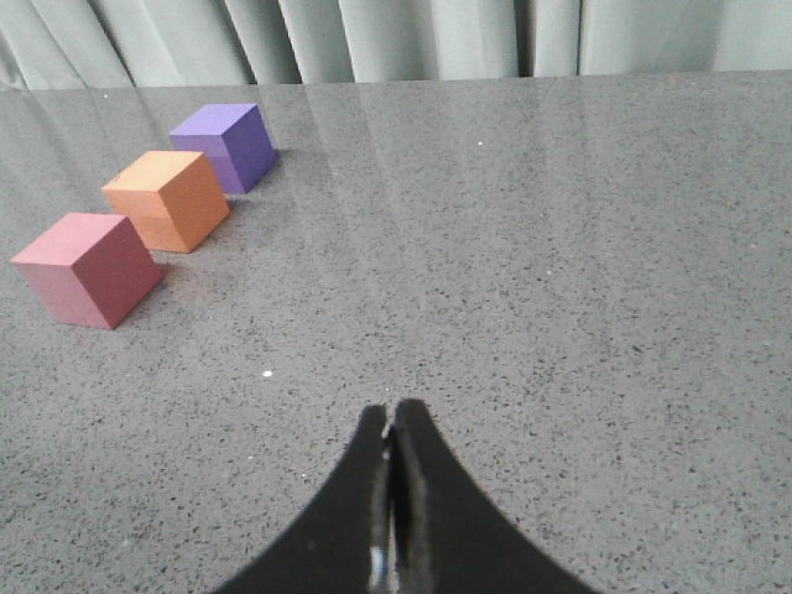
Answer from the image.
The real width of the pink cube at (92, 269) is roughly 8.2 cm.
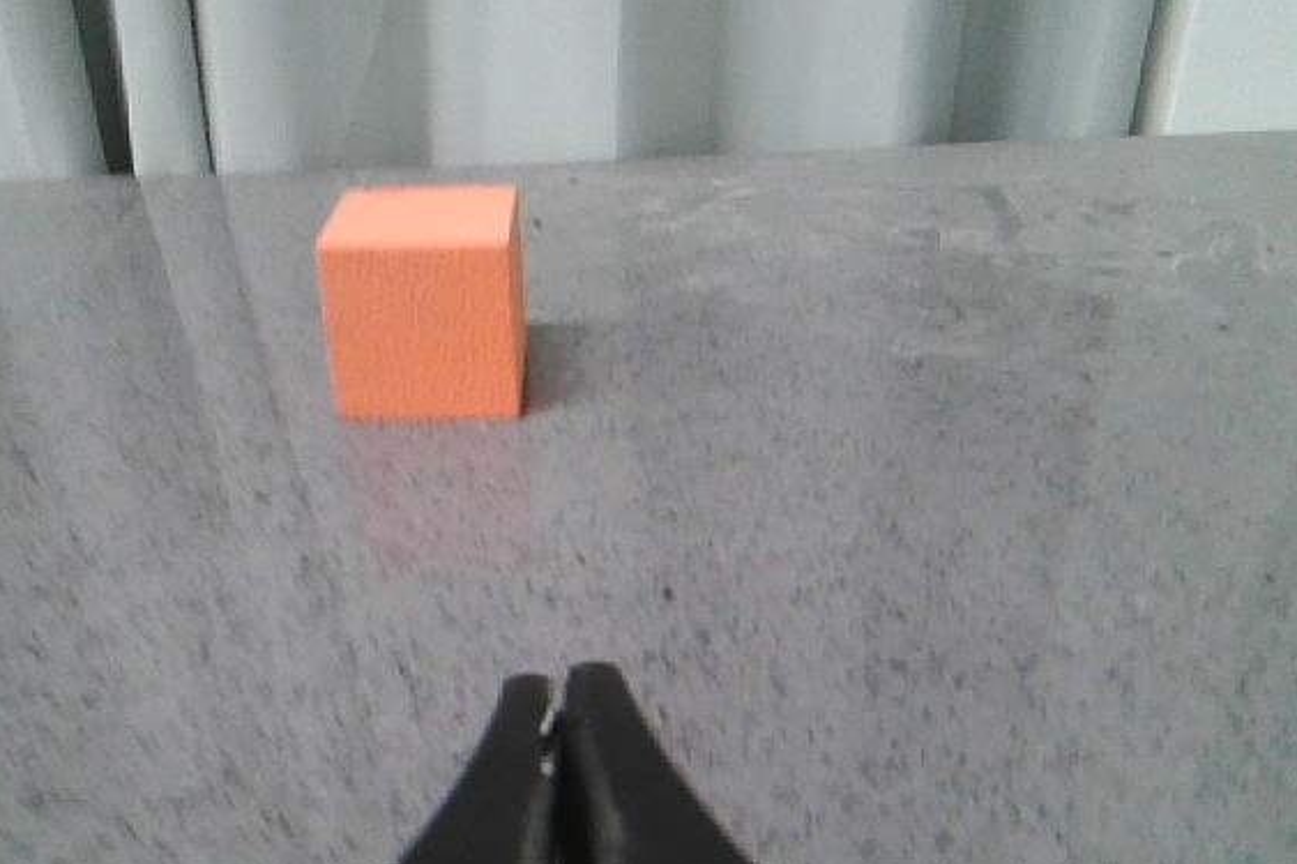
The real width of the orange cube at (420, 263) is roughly 6.3 cm.
